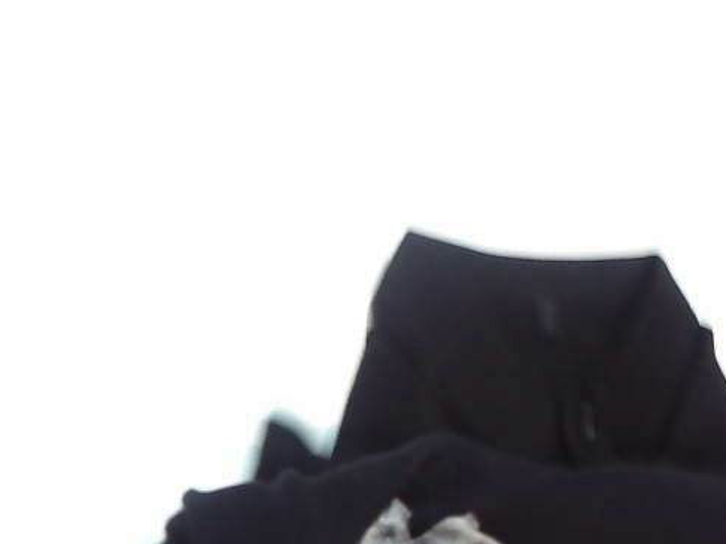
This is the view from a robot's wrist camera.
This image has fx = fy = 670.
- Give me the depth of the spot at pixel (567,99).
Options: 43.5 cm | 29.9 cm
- 43.5 cm
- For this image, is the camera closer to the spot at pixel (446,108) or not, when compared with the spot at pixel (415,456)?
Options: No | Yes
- No
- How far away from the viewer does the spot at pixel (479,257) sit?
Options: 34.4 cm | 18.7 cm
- 34.4 cm
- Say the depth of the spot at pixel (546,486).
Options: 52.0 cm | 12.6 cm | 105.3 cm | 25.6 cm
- 25.6 cm
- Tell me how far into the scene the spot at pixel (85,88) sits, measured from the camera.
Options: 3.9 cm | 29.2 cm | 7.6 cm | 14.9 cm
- 29.2 cm
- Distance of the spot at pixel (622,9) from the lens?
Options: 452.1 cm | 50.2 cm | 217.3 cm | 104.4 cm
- 50.2 cm
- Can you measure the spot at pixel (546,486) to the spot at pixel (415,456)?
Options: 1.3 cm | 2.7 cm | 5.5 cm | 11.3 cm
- 5.5 cm
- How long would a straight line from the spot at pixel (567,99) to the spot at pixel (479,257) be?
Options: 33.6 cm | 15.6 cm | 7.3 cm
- 15.6 cm
